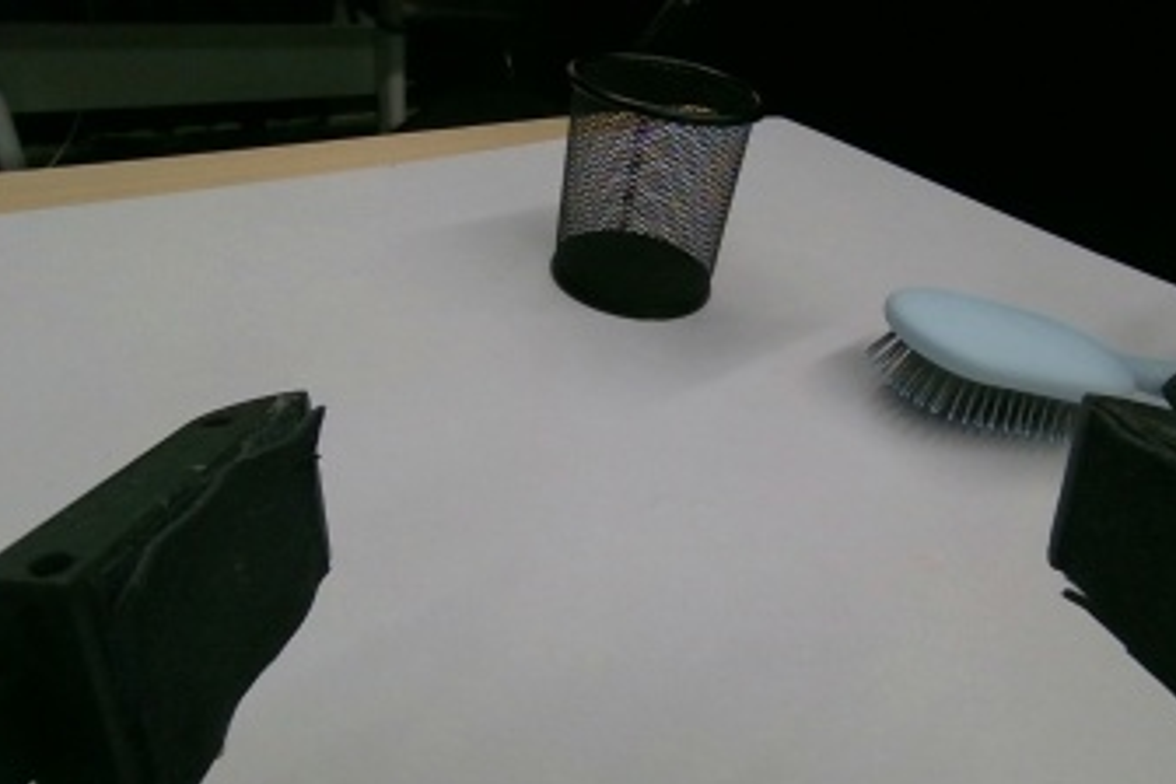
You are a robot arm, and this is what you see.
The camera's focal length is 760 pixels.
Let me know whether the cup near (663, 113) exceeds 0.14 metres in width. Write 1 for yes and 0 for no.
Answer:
0
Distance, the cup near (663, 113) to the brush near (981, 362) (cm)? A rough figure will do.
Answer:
16 centimetres
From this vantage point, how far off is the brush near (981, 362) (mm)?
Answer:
306 millimetres
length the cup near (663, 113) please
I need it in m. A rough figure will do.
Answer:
0.13 metres
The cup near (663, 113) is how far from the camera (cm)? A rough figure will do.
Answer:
30 centimetres
